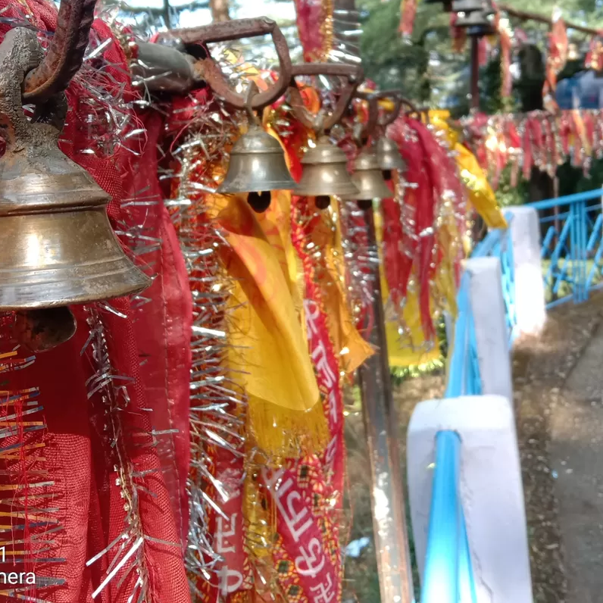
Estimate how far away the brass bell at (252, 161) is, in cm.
143.0
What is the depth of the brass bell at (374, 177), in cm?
229.3
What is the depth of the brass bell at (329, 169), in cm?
185.3
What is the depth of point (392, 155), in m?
2.432
